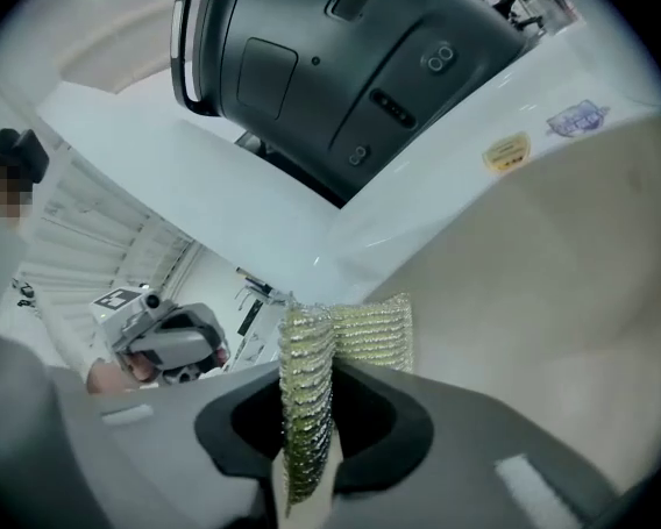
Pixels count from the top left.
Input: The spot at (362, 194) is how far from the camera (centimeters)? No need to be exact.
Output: 27 centimeters
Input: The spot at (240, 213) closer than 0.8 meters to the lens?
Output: yes
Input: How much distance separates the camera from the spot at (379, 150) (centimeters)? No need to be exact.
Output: 30 centimeters
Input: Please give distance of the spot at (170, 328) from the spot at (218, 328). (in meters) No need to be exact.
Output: 0.07 meters
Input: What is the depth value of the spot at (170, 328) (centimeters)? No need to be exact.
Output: 14 centimeters
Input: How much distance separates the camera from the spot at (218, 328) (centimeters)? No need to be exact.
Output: 14 centimeters
